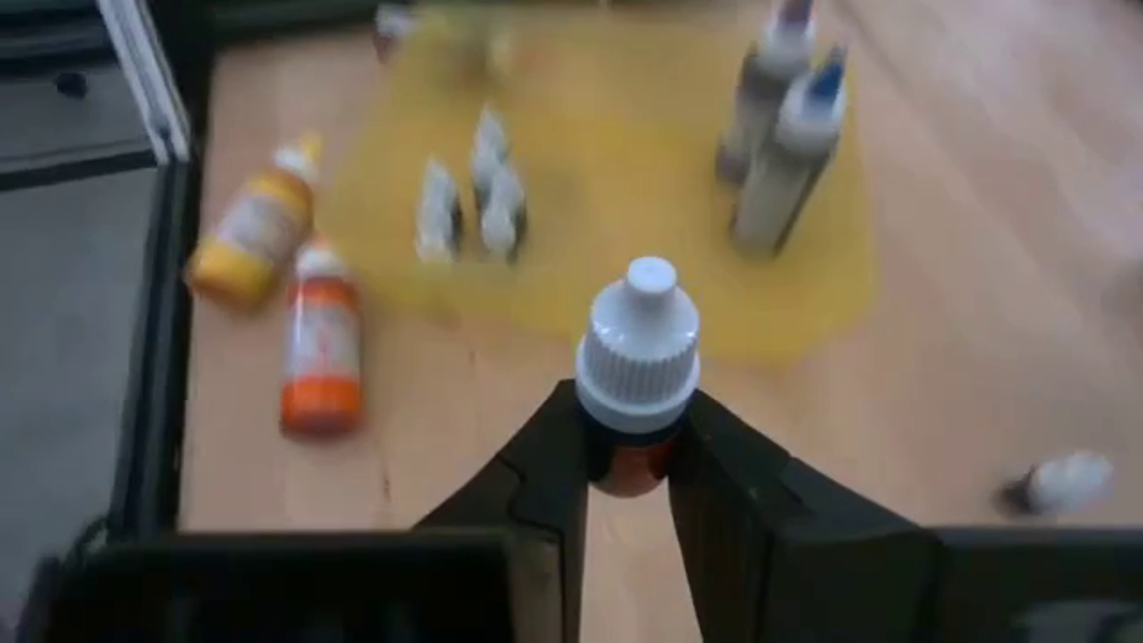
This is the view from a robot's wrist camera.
The span of the small bottle at 324,404 from edge to edge is 0.031 metres.
